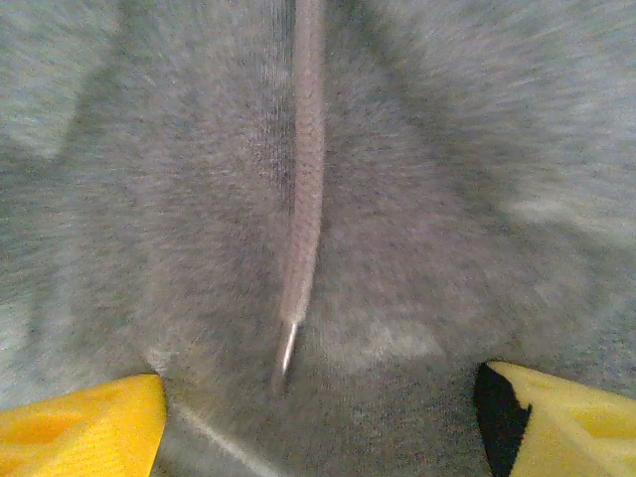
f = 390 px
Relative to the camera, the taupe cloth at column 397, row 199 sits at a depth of 3.5 inches.
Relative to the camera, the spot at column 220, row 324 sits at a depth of 3.7 inches.
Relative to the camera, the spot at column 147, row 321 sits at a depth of 3.7 inches.
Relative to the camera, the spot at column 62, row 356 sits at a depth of 3.8 inches.
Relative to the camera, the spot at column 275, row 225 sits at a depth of 3.6 inches.
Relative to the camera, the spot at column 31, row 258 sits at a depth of 3.8 inches.
